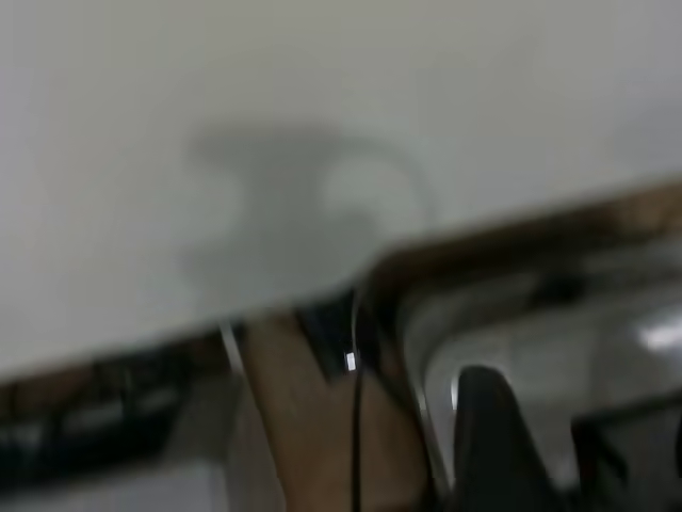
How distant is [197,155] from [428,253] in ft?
1.66

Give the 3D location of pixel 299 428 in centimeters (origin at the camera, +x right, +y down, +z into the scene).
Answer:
(-6.9, 23.7, 94.1)

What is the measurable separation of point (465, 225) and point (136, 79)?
249 millimetres

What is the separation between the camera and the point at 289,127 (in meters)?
0.45

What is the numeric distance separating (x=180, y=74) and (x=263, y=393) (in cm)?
57.4

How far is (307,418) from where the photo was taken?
94.2 cm

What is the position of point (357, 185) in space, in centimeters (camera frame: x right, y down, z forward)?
(0.7, -5.6, 46.4)

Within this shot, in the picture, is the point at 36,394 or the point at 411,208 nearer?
the point at 411,208

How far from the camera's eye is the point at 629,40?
0.46 meters

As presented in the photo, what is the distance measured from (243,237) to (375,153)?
11.1 cm

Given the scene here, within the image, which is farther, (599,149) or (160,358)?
(160,358)

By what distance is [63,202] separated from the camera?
45.1 cm

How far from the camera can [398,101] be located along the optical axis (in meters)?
0.46

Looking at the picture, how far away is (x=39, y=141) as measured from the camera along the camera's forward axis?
442 mm

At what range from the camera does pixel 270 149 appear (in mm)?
455

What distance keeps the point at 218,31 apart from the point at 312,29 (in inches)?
2.46

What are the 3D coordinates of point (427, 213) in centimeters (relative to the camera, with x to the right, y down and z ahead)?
(5.8, -3.6, 47.3)

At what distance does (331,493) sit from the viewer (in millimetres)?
961

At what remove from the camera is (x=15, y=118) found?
43.9 cm

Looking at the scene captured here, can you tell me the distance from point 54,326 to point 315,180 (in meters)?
0.21

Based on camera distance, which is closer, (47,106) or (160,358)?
(47,106)
